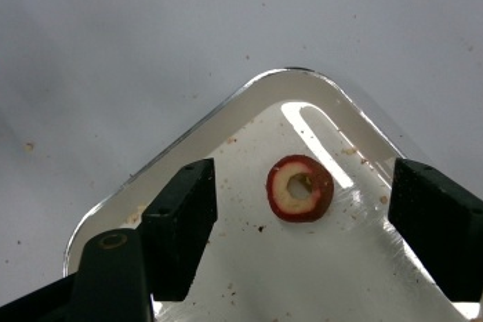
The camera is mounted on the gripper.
Q1. Let's figure out how wide the round fruit slice at (x=300, y=185) is.
A1. ~2.7 centimeters

Q2. How far into the scene is the round fruit slice at (x=300, y=185), counting from the camera?
A2. ~12.6 centimeters

Q3. Straight-line distance, the round fruit slice at (x=300, y=185) to the white tray at (x=331, y=270)?
A3. ~4.1 centimeters

